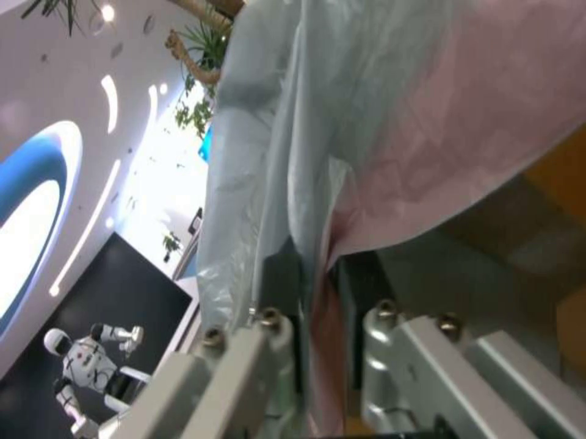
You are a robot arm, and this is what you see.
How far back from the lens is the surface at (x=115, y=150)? 4.69 meters.
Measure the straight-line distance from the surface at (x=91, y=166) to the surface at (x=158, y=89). 1.44 meters.
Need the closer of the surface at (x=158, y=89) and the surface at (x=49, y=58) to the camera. The surface at (x=49, y=58).
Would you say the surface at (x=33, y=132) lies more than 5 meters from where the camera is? No.
